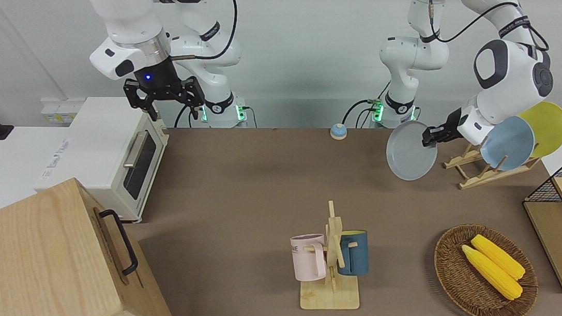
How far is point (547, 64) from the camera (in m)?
0.73
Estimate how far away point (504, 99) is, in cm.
69.2
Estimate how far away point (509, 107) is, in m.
0.69
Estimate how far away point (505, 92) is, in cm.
68.7
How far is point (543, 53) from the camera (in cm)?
73.8
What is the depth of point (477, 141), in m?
0.76
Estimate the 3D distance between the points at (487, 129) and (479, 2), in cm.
32.0
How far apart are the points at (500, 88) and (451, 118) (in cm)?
14.8
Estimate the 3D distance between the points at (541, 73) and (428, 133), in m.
0.28
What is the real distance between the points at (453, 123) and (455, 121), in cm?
1.0
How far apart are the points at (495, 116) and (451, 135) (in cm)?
15.7
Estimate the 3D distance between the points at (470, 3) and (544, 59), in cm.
22.7
